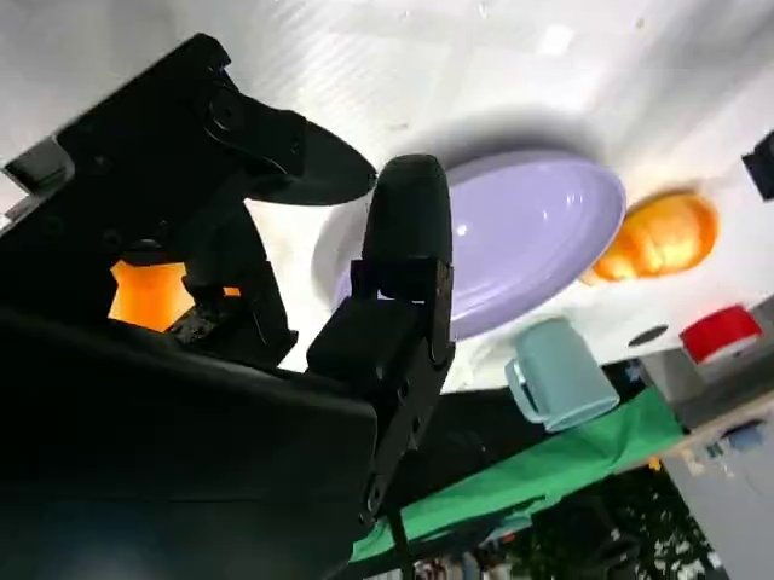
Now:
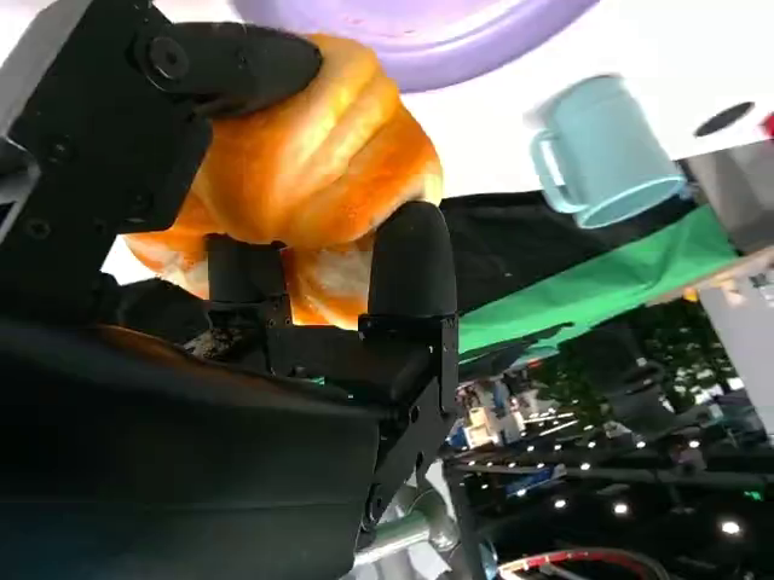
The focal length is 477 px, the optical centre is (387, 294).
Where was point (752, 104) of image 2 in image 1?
[667, 326]
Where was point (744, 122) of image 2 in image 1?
[664, 337]
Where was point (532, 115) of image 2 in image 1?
[506, 341]
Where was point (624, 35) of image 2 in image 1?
[568, 298]
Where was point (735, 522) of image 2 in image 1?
out of view
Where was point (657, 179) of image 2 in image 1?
[601, 399]
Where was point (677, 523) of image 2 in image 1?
out of view
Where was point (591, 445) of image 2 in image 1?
out of view
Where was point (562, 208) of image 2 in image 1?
[532, 417]
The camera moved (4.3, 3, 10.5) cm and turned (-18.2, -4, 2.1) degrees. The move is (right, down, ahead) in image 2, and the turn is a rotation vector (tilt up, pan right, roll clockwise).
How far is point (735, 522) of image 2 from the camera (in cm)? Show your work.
Match in image 1: out of view, so can't triangulate
Estimated depth ≈ 294.8 cm
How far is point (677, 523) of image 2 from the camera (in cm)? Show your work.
Match in image 1: out of view, so can't triangulate
Estimated depth ≈ 306.4 cm
